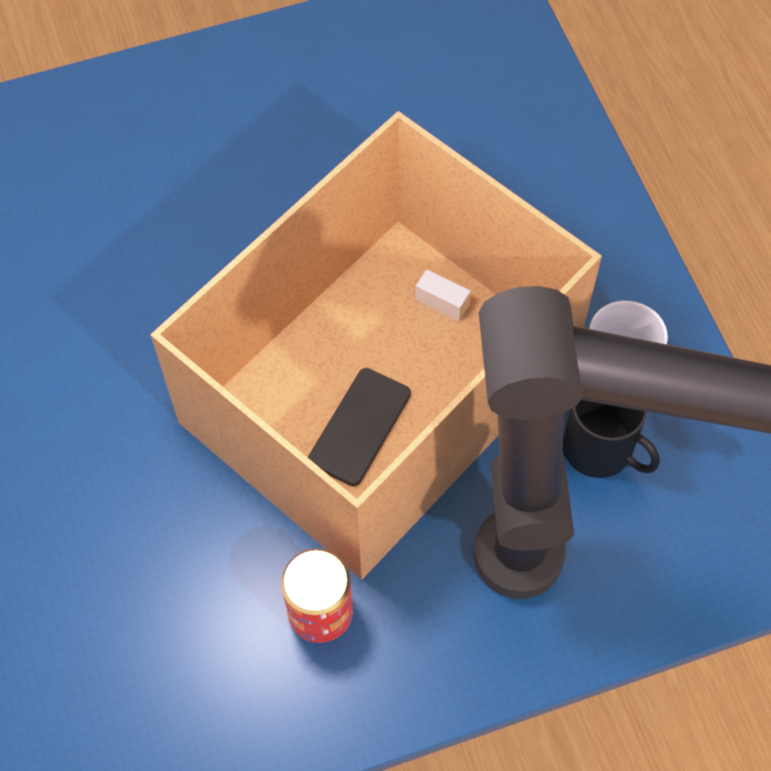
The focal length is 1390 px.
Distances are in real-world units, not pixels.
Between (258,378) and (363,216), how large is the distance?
239 millimetres

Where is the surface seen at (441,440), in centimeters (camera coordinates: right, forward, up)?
(6.0, 149.4, -5.9)

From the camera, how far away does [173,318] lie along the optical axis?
1504 mm

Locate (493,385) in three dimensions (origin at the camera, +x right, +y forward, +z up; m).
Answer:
(0.087, 1.132, 0.000)

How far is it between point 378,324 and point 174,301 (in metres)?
0.262

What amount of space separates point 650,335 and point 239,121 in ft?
2.088

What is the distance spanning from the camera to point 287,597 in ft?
4.846

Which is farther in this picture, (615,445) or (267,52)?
(267,52)

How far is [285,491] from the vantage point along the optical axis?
5.118 ft

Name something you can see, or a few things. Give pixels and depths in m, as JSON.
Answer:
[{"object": "can", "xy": [318, 595], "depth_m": 1.476}, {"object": "block", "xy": [442, 294], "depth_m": 1.727}]

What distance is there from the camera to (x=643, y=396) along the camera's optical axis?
117.5 centimetres

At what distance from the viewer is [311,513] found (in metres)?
1.545

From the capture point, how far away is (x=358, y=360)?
1725 millimetres

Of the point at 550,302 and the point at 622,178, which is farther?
the point at 622,178

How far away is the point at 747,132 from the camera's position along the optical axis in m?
2.774

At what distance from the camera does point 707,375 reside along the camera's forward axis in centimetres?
118.7

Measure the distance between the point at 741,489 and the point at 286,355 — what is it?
0.573 m

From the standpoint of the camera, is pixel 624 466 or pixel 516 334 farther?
pixel 624 466
